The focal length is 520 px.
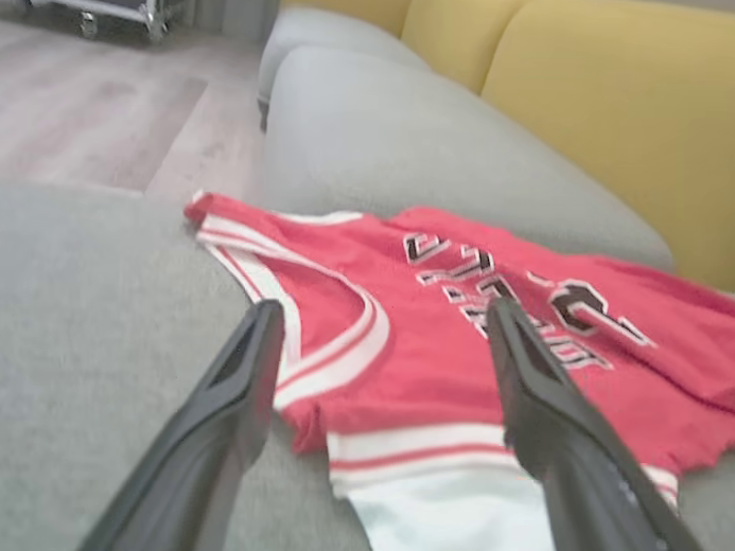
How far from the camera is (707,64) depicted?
79.8 centimetres

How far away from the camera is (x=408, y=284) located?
32.6 cm

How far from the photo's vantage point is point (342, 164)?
0.648 m

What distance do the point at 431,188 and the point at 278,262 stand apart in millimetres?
368

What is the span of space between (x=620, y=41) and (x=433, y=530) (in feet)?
3.652

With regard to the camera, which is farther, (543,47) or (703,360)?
(543,47)

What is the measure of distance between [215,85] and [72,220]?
1.977 meters

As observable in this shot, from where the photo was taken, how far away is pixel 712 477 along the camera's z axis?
0.827 ft

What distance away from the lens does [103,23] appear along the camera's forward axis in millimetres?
2406

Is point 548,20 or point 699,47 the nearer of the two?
point 699,47

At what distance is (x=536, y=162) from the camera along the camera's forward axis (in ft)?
2.780

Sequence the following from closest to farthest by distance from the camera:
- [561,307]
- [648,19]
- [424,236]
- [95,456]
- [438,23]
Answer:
[95,456] → [561,307] → [424,236] → [648,19] → [438,23]

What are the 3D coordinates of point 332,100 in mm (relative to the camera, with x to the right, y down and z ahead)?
(-59, -301, 890)

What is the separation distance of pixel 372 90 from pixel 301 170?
413 millimetres

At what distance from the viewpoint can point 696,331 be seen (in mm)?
324

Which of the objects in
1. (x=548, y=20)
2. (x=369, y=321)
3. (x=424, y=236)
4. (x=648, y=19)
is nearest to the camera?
(x=369, y=321)

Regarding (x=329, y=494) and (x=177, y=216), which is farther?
(x=177, y=216)

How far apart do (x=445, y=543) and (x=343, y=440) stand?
0.053 meters

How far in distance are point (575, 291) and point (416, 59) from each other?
1.702 m

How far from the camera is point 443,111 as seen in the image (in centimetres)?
97.4

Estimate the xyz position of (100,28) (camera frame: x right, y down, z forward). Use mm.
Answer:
(-1245, -1156, 2409)

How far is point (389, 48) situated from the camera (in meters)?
1.851

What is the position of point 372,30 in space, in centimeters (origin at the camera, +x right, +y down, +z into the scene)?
(2.5, -106.9, 224.4)
